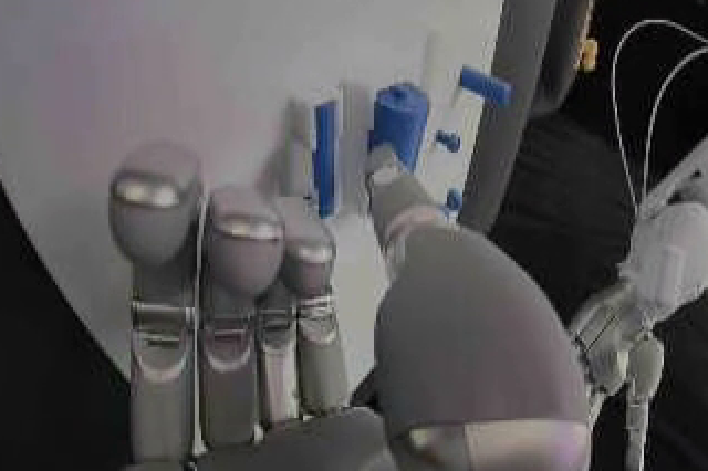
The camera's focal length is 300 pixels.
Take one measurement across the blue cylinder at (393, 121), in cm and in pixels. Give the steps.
Real size ≈ 2.5 cm
Edges: (375, 117), (423, 129)
Size in the image = sqrt((423 - 375)^2 + (129 - 117)^2) = 49 px
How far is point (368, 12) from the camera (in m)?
0.137
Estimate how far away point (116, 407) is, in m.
0.121
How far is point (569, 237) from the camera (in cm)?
126.6
